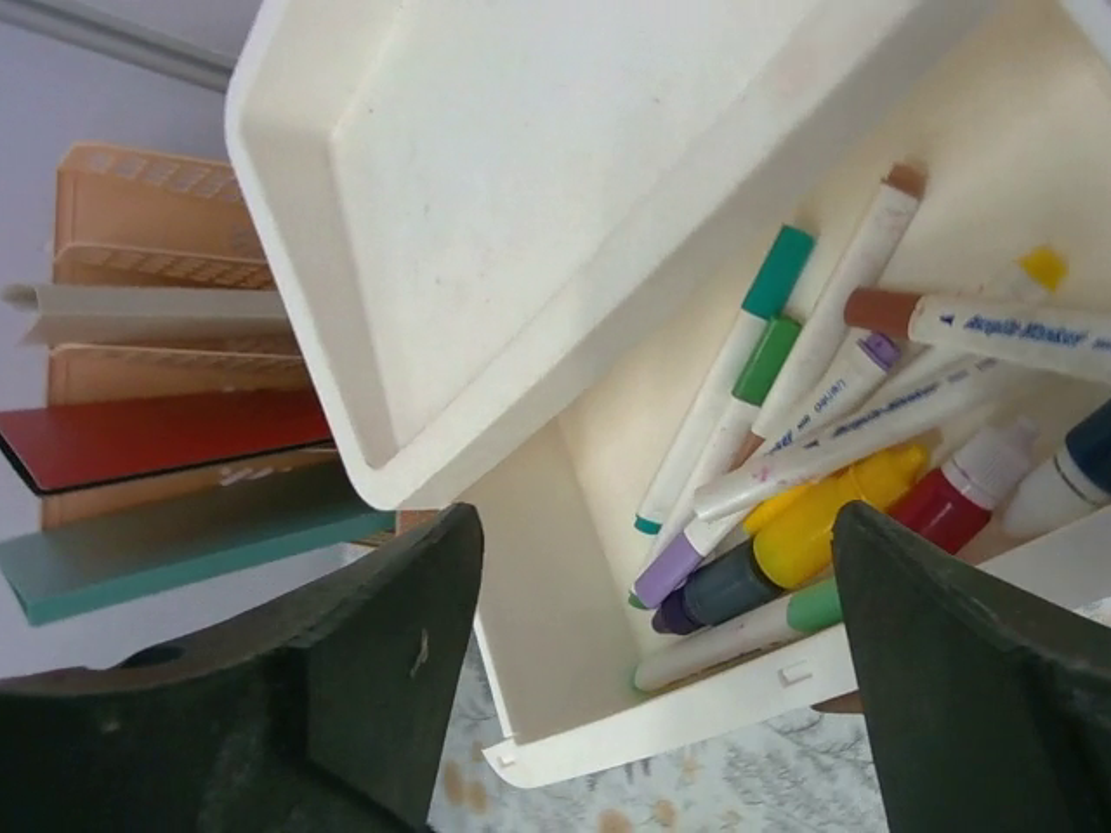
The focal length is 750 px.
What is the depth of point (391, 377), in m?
0.279
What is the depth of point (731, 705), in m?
0.186
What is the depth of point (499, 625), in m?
0.261
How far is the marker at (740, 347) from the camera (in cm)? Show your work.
Real span ≈ 12.0 cm
Edges: (646, 533), (799, 231)
Span in the image = sqrt((799 - 646)^2 + (533 - 231)^2) = 339 px
Distance from the camera = focal length * real span / span in the image = 750 * 12.0 / 339 = 26.5 cm
